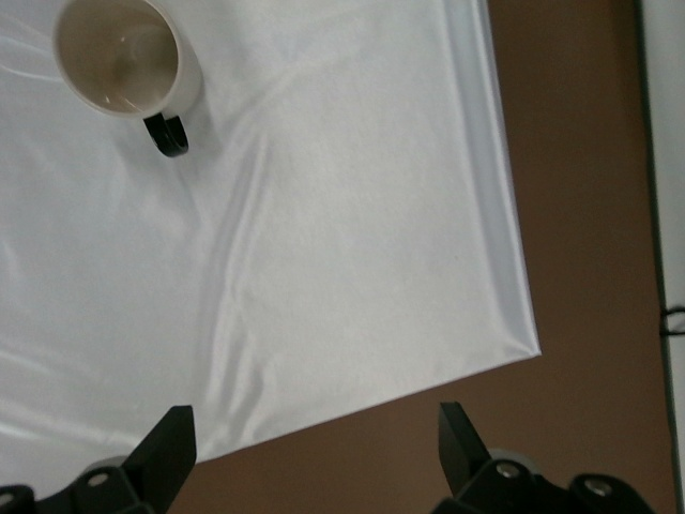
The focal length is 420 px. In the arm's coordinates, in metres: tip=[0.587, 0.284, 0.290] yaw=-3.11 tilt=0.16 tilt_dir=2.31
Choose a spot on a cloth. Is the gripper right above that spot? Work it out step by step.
Cloth: at (322, 246)
Going straight down, the gripper lands at: (303, 250)
Offset right in the image ≈ 0.020 m
Offset up in the image ≈ 0.003 m
Image right, in the arm's axes = (cos(yaw), sin(yaw)) = (cos(-3.11), sin(-3.11)) = (-1.000, -0.032)
Image up, in the arm's axes = (-sin(yaw), cos(yaw)) = (0.032, -1.000)
Move = offset right · image right + offset up · image up = 0.020 · (-1.000, -0.032) + 0.003 · (0.032, -1.000) = (-0.020, -0.004) m
Target = tip + move = (0.587, 0.284) + (-0.020, -0.004) = (0.567, 0.280) m
Length of the move = √((-0.020)² + (-0.004)²) = 0.02040 m
Lined up (within 0.02 m)? 0.02040 ≥ 0.02, so no
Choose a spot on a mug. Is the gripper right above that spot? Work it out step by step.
Mug: at (123, 59)
Going straight down, the gripper lands at: (303, 250)
Offset right in the image ≈ -0.161 m
Offset up in the image ≈ 0.191 m
Image right, in the arm's axes = (cos(yaw), sin(yaw)) = (cos(-3.11), sin(-3.11)) = (-1.000, -0.032)
Image up, in the arm's axes = (-sin(yaw), cos(yaw)) = (0.032, -1.000)
Move = offset right · image right + offset up · image up = -0.161 · (-1.000, -0.032) + 0.191 · (0.032, -1.000) = (0.167, -0.186) m
Target = tip + move = (0.587, 0.284) + (0.167, -0.186) = (0.754, 0.098) m
Length of the move = √(0.167² + (-0.186)²) = 0.250 m
Lined up (within 0.02 m)? 0.250 ≥ 0.02, so no
